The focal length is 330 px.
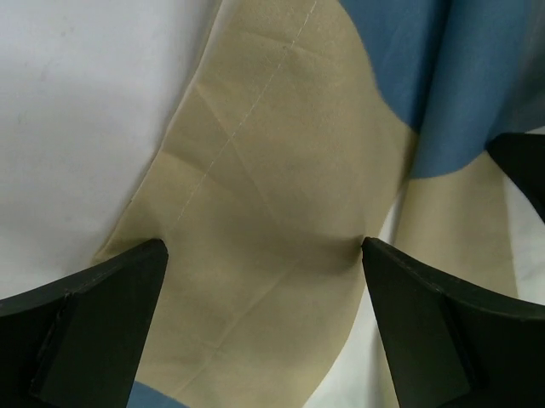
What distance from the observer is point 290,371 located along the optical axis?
183 mm

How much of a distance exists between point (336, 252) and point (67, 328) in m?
0.113

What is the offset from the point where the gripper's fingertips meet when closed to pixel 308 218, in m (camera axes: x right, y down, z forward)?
(0.021, -0.012, -0.002)

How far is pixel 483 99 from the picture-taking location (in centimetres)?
14.3

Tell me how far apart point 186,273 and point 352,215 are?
79 millimetres

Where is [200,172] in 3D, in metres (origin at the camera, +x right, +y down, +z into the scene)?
(-0.030, -0.014, 0.133)

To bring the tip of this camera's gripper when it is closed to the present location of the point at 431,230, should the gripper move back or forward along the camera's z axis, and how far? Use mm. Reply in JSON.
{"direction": "forward", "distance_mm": 19}

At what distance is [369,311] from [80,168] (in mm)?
163

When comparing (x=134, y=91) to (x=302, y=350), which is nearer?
(x=134, y=91)

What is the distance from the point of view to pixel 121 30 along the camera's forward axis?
11.6cm

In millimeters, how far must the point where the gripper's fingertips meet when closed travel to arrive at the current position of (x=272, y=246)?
6

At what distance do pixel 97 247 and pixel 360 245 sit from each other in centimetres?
11.9

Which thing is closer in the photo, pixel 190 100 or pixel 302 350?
pixel 190 100

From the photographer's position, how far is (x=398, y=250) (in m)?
0.122

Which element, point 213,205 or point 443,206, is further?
point 443,206

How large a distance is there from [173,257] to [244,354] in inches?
2.60

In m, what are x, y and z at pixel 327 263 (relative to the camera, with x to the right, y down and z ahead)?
(0.026, 0.026, 0.162)

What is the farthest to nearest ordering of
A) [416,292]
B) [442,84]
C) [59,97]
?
[442,84], [59,97], [416,292]

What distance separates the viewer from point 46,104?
0.118 meters

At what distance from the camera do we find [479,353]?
0.063m

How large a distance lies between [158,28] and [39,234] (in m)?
0.094

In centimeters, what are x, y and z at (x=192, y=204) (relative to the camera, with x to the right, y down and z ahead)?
(-3.4, -0.2, 13.7)

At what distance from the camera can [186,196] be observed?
13.5cm

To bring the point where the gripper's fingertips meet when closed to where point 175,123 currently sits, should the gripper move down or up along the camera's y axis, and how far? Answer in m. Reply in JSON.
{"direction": "up", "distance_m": 0.048}

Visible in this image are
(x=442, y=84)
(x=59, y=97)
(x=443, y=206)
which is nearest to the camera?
(x=59, y=97)

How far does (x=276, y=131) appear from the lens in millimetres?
132

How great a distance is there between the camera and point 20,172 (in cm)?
12.4
